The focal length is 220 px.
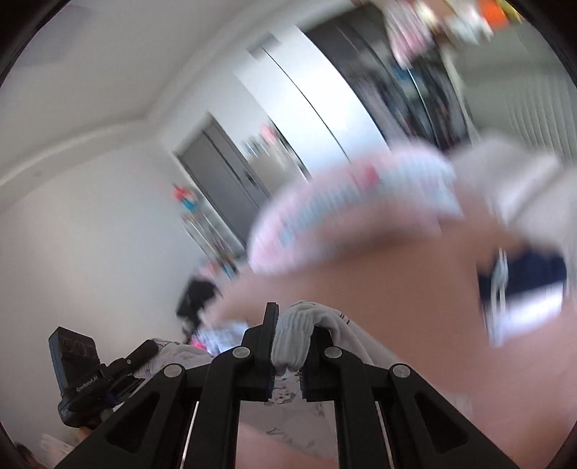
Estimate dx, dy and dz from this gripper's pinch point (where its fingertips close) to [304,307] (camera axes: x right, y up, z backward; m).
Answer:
(0.006, 0.009, 0.027)

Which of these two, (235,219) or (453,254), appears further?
(235,219)

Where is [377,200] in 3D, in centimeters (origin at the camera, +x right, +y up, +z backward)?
(30.8, 17.0, -72.5)

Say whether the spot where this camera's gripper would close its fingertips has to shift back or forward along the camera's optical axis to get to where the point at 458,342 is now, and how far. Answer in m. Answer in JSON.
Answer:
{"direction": "forward", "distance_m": 0.204}

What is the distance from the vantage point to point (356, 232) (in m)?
0.804

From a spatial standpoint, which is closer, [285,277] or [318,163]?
[285,277]

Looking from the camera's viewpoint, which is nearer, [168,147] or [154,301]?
[154,301]

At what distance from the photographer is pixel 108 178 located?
197.7 centimetres

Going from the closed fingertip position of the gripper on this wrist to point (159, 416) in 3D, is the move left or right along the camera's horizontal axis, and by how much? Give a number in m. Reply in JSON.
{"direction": "left", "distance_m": 0.038}

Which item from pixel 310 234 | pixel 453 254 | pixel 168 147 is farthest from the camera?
pixel 168 147

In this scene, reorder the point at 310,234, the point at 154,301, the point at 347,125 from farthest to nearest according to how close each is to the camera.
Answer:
the point at 154,301 → the point at 347,125 → the point at 310,234

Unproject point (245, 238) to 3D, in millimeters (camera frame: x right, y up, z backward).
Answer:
(-616, 157, -3137)

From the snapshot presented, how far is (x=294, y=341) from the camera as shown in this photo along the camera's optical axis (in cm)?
8.6

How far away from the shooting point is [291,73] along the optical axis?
1498 millimetres

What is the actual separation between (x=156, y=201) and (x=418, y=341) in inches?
115.83

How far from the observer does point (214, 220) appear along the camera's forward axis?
117.35 inches

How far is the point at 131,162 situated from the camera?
225.1cm

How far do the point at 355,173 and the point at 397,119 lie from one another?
4.793 ft

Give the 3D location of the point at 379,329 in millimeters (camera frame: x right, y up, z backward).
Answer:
(229, -202, -513)

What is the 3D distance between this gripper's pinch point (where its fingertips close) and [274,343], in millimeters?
44

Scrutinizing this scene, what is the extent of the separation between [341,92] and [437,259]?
5.496 feet

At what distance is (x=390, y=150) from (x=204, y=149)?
2.535 metres

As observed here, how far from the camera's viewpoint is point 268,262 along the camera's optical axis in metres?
1.002

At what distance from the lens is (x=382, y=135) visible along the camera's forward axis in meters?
1.716

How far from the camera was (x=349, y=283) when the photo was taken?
29.30 inches

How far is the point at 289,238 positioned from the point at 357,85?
163.2cm

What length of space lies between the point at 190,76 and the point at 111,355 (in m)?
3.291
